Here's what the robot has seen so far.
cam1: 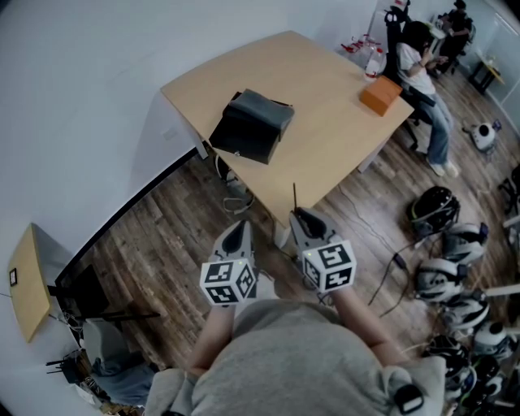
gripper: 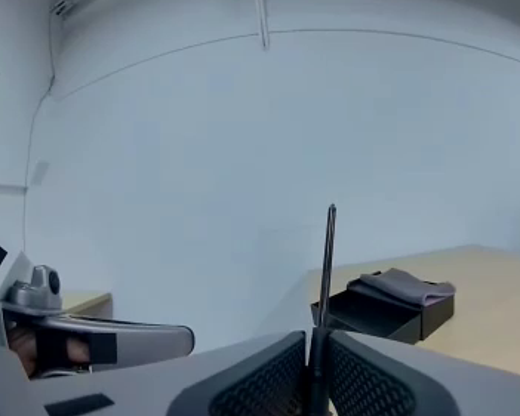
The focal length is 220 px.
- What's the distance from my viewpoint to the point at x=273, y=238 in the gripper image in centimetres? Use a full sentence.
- The distance from the camera to the point at x=273, y=238 in the gripper image is 108.3 cm.
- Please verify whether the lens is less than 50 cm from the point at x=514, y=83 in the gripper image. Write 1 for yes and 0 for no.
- 0
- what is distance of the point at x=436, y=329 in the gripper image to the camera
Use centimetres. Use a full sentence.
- The point at x=436, y=329 in the gripper image is at a depth of 32.5 cm.
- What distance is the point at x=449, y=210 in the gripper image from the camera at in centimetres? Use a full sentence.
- The scene depth at the point at x=449, y=210 in the gripper image is 90.8 cm.
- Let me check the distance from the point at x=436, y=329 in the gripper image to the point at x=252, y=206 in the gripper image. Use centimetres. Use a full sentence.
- The distance separating the point at x=436, y=329 in the gripper image and the point at x=252, y=206 in the gripper image is roughly 90.8 cm.
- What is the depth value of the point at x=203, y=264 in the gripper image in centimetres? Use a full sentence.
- The range from the camera to the point at x=203, y=264 in the gripper image is 114.7 cm.
